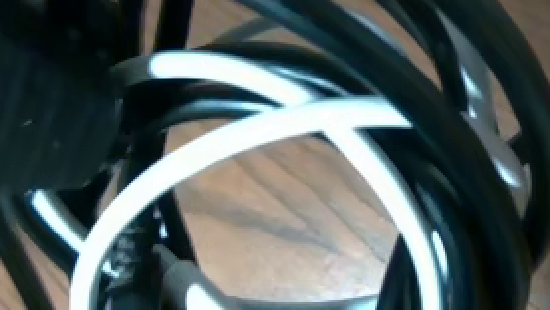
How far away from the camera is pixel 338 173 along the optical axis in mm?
237

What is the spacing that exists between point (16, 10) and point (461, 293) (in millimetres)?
68

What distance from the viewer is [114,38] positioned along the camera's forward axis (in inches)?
3.30

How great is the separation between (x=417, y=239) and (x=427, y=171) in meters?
0.01

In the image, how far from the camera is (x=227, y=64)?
0.09 meters

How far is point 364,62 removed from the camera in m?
0.08

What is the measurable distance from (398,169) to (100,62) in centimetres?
4.0

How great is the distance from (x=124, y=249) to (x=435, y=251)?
1.90 inches

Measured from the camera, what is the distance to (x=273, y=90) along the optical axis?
87 millimetres

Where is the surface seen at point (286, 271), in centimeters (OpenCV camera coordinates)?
(0.5, 4.4, 24.1)

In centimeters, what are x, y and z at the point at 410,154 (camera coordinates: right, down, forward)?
(1.9, 0.0, 8.7)

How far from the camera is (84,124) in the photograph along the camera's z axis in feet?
0.24

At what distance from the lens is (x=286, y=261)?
0.24 meters

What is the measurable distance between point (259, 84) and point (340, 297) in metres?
0.15

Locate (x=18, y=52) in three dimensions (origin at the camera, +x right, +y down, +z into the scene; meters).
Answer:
(-0.024, -0.009, 0.066)

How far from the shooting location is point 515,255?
0.301 ft

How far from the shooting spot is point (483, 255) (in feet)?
0.30
